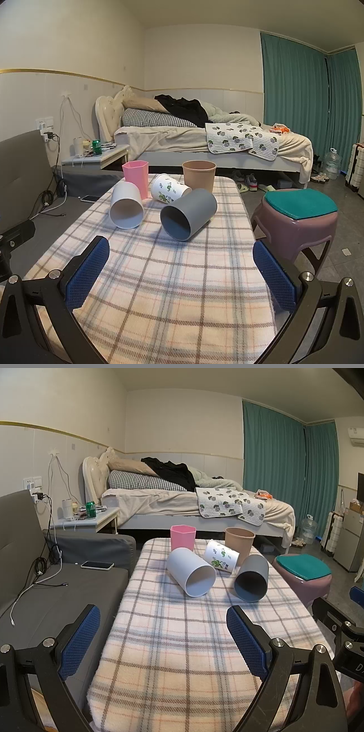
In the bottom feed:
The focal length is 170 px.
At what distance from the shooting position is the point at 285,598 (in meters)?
0.336

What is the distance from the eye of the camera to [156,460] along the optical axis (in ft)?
5.625

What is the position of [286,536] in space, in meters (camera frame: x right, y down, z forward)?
(1.113, -0.159, 1.572)

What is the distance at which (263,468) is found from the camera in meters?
2.787

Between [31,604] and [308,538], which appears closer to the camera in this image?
[31,604]

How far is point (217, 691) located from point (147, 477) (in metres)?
1.752

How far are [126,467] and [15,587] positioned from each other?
1578 millimetres

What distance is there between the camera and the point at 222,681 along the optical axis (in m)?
0.171

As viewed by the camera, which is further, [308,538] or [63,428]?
[308,538]

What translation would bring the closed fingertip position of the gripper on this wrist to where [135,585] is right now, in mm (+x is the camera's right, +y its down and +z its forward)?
(-83, 34, 226)

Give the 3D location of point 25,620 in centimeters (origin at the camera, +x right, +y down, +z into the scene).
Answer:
(-55.6, 24.7, 38.4)

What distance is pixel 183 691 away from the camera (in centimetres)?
15.8

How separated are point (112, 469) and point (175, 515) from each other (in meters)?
0.922

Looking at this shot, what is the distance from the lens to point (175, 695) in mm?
151

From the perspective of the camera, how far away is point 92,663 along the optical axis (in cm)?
33.8

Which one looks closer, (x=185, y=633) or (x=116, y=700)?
(x=116, y=700)

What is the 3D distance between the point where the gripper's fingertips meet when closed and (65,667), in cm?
8.6

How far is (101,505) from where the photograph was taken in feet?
4.857

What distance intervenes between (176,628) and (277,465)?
3634mm

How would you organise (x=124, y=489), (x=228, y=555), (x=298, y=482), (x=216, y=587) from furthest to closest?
1. (x=298, y=482)
2. (x=124, y=489)
3. (x=228, y=555)
4. (x=216, y=587)

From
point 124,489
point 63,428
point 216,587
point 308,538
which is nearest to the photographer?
point 216,587

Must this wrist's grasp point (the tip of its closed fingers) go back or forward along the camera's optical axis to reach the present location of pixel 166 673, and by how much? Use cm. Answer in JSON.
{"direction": "forward", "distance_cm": 5.3}

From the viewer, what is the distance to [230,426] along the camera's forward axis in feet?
8.006

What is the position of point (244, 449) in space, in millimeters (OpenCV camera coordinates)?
(1177, -1837, 2628)

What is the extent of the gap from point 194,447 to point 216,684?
3.106 metres

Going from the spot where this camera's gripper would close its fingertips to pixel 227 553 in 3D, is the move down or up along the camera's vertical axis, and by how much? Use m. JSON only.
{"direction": "up", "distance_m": 0.035}

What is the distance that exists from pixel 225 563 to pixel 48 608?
2.061ft
